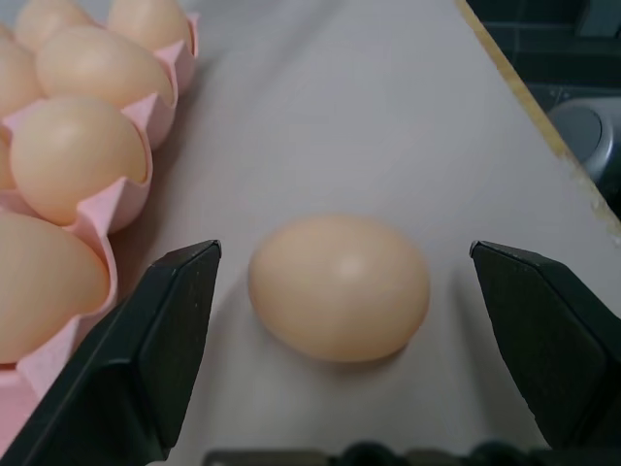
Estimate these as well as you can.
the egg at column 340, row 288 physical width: 4.3 centimetres.
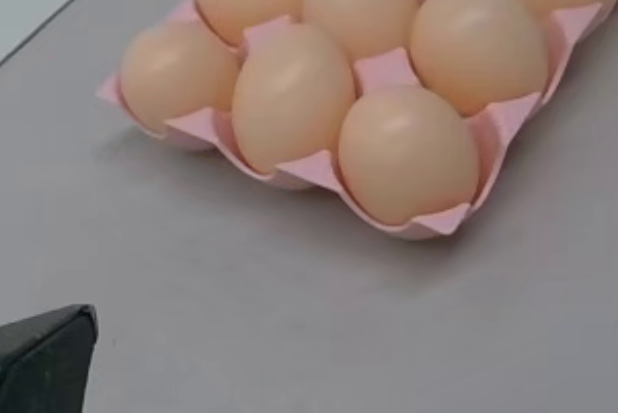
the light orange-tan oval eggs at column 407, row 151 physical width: 3.8 centimetres.
